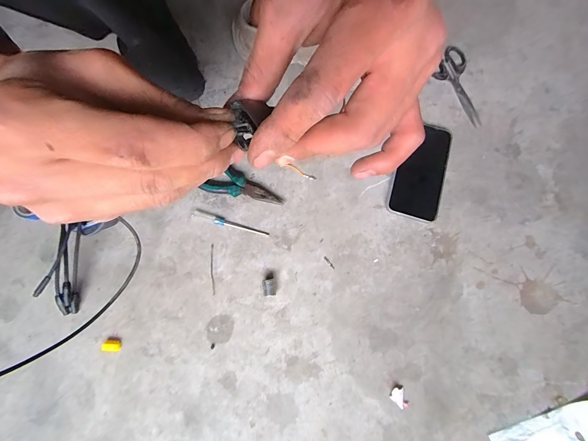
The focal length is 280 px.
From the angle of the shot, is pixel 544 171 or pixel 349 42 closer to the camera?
pixel 349 42

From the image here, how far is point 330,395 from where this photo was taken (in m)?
0.400

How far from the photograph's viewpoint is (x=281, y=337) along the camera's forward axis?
1.356ft

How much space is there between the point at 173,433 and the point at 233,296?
198 millimetres

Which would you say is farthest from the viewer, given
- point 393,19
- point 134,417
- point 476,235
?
point 476,235

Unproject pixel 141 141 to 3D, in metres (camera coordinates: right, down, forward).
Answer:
(-0.058, -0.030, 0.107)

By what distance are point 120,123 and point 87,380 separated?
1.510 ft

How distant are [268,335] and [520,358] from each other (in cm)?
37.3

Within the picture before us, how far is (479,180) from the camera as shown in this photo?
0.460 metres

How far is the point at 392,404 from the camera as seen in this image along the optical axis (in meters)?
0.397

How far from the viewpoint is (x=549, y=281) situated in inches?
17.12

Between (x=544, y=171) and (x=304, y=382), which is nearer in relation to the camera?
(x=304, y=382)

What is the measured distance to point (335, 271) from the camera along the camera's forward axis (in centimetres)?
43.1

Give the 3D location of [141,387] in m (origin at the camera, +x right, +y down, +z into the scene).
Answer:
(-0.217, 0.239, 0.400)

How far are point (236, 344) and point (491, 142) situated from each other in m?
0.524

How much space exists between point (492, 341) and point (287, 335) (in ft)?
0.999

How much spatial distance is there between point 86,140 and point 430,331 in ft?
1.520

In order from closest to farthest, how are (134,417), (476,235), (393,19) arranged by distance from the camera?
(393,19), (134,417), (476,235)

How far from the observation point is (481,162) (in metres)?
0.466

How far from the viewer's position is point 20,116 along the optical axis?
9.5cm

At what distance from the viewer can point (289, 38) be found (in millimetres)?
138

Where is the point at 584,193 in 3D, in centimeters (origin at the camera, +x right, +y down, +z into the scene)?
(47.8, -4.5, 46.1)

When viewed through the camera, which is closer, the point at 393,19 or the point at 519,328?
the point at 393,19
